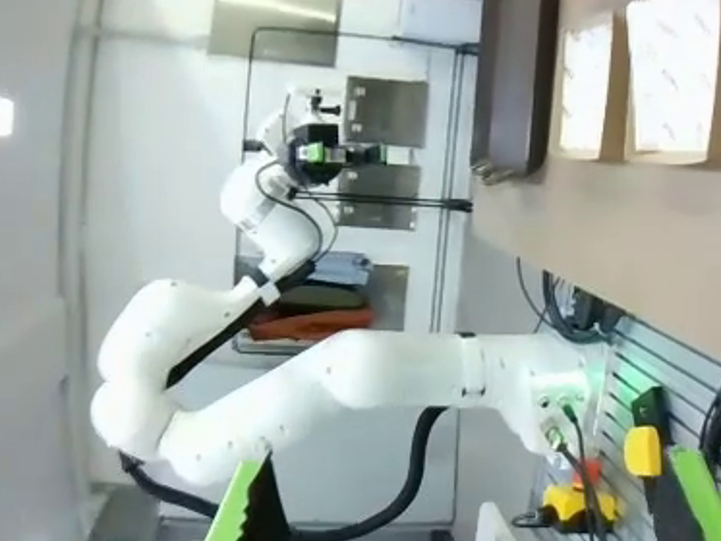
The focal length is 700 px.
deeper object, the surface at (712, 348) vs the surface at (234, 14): surface at (234, 14)
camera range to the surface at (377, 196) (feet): 14.1
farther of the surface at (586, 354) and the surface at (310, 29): surface at (310, 29)
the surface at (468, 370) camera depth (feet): 3.2
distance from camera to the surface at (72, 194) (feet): 12.8
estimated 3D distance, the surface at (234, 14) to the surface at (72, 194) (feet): 4.8
